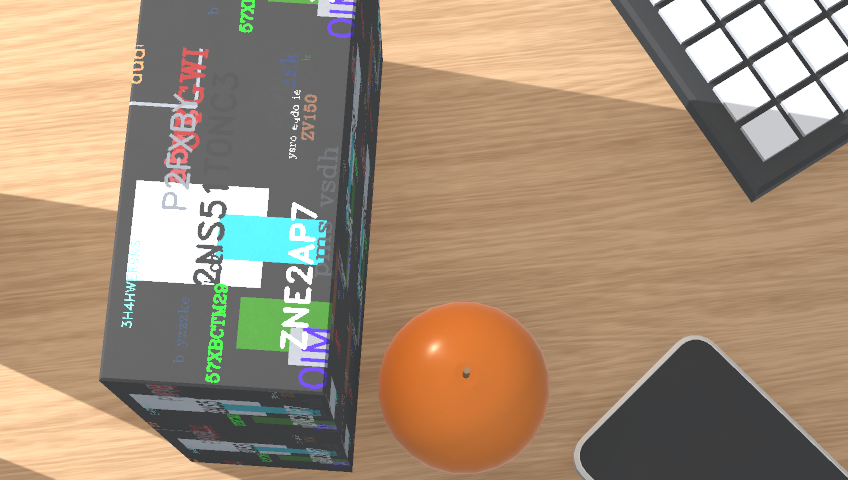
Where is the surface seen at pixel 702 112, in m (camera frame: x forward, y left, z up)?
(0.672, -0.109, 0.050)

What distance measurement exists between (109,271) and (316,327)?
22.5 cm

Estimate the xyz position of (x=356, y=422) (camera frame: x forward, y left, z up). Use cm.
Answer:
(65.6, 2.6, -7.0)

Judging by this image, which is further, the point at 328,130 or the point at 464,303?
the point at 464,303

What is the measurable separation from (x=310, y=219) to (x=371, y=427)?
19.9 cm

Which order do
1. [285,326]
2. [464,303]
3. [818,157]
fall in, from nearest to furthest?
[285,326], [464,303], [818,157]

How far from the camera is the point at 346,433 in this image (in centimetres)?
58.8

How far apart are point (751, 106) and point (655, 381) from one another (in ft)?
0.374

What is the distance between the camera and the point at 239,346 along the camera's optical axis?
464 mm

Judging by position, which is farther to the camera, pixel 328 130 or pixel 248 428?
pixel 248 428

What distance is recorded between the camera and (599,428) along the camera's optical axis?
2.124ft

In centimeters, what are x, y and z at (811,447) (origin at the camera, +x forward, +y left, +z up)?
(64.6, -14.6, -7.8)

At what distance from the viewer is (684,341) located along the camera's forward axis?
65.6 cm

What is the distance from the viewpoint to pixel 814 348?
2.177 ft

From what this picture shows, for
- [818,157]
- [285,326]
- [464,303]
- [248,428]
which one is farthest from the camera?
[818,157]

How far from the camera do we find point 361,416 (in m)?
0.657

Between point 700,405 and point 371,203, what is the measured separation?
148 millimetres

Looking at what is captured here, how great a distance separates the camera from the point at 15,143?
0.682 metres

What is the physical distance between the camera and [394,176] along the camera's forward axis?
0.679 meters

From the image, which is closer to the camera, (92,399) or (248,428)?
(248,428)

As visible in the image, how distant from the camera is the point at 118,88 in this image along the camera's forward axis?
688 millimetres

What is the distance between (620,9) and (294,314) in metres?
0.275

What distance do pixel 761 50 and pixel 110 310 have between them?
317 mm
